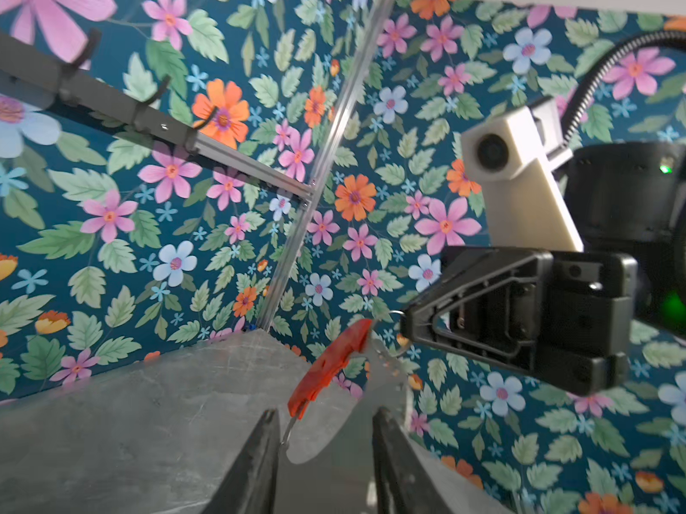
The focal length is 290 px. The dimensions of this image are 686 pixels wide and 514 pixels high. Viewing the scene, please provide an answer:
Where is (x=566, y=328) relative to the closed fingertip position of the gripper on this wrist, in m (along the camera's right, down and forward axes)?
(0.126, -0.016, 0.068)

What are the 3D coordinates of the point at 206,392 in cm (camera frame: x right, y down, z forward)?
(-25.6, 23.6, 51.9)

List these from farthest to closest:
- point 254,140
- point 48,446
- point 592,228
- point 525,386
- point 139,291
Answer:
point 525,386
point 254,140
point 139,291
point 48,446
point 592,228

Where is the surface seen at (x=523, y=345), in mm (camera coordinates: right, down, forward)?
(99, 46, 164)

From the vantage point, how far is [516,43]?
670 mm

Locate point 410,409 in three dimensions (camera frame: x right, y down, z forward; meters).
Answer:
(0.027, 0.059, 0.119)

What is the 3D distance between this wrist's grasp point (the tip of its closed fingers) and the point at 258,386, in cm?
57.0

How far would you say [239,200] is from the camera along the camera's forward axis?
0.614 meters

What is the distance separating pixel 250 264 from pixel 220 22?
0.462 metres

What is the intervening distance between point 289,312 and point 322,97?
559mm

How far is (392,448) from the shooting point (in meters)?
0.075

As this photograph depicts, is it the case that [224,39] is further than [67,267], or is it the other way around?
[224,39]

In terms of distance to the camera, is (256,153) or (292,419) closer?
(292,419)

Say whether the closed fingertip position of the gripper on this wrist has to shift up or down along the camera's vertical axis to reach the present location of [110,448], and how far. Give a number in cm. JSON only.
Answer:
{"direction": "down", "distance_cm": 18.5}

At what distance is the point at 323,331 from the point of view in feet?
2.702

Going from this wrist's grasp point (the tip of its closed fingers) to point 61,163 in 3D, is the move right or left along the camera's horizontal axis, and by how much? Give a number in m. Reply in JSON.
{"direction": "left", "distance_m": 0.339}

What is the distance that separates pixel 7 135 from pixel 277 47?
42.5 centimetres

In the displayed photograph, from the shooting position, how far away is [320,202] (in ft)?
2.739

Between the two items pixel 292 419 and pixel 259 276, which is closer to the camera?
pixel 292 419

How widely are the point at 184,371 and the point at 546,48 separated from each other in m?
0.981

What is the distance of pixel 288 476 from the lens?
9.6 centimetres

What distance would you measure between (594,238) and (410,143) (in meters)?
0.598

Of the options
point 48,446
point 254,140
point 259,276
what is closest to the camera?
point 48,446

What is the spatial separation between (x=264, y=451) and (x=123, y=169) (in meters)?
0.469

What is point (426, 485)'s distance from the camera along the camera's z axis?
63 mm

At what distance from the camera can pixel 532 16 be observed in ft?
2.168

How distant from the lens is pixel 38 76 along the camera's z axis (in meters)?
0.267
